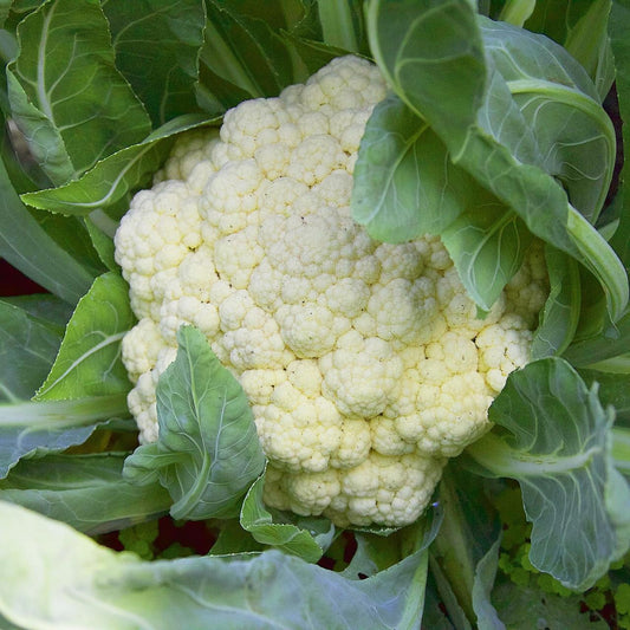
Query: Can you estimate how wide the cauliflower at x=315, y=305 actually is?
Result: 19.0 cm
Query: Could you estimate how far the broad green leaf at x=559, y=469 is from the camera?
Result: 55.2 cm
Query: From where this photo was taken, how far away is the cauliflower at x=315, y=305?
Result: 58.2 cm
